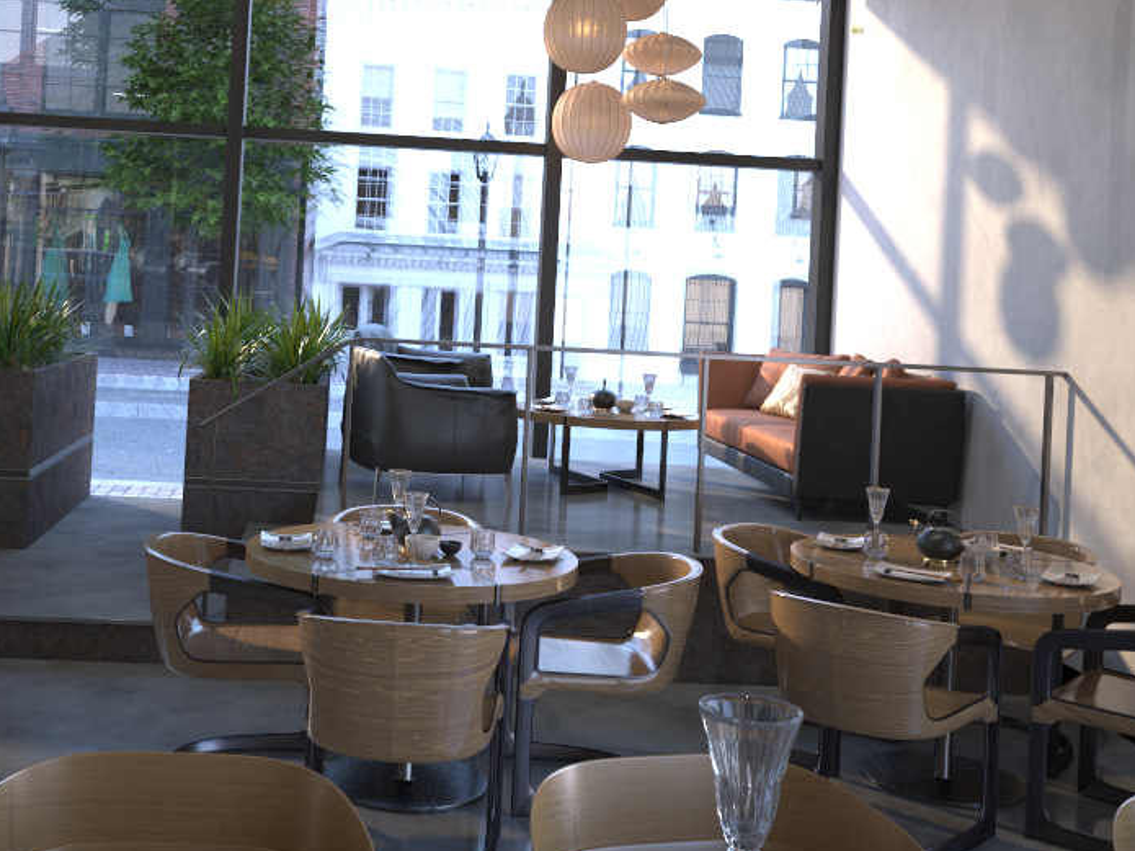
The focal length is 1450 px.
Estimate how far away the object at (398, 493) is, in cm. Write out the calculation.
Opposite edges: (400, 468), (400, 520)
Real span ≈ 18.1 cm
Span in the image = 520 - 468 = 52 px
Depth = focal length * real span / span in the image = 1450 * 18.1 / 52 = 504.7 cm
